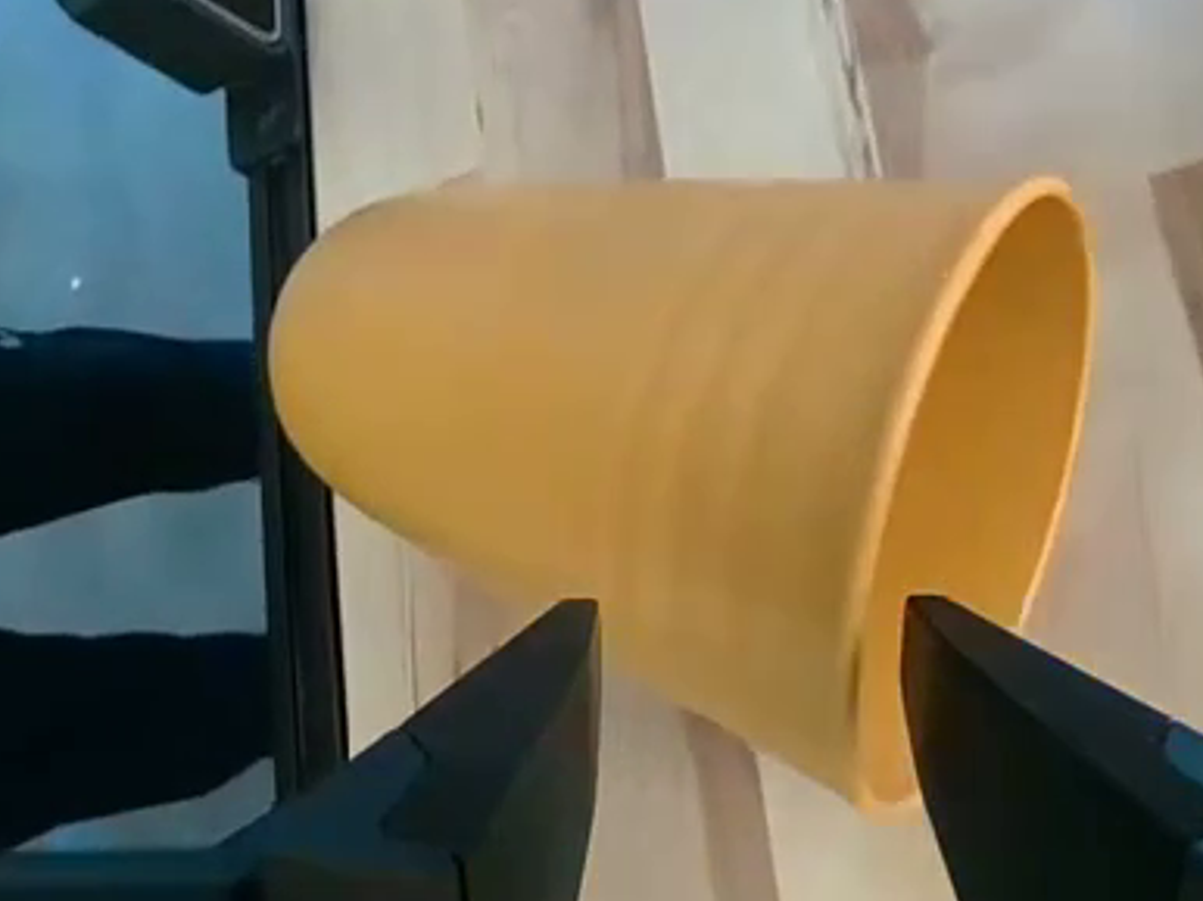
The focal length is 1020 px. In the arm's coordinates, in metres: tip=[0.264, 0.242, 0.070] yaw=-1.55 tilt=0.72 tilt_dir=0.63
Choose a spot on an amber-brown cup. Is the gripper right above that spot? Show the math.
Amber-brown cup: pixel (649, 466)
Going straight down, the gripper lands at: (920, 656)
Gap right in the picture ~ -0.014 m
Gap up in the picture ~ 0.020 m
Picture right, in the arm's axes = (cos(yaw), sin(yaw)) = (cos(-1.55), sin(-1.55)) = (0.021, -1.000)
Picture up, in the arm's axes = (-sin(yaw), cos(yaw)) = (1.000, 0.021)
Move = gap right * picture right + gap up * picture up = -0.014 * (0.021, -1.000) + 0.020 * (1.000, 0.021) = (0.020, 0.014) m
Target = tip + move = (0.264, 0.242) + (0.020, 0.014) = (0.284, 0.256) m
Length of the move = sqrt(0.020**2 + 0.014**2) = 0.024 m
Lined up (within 0.02 m)? 0.024 >= 0.02, so no
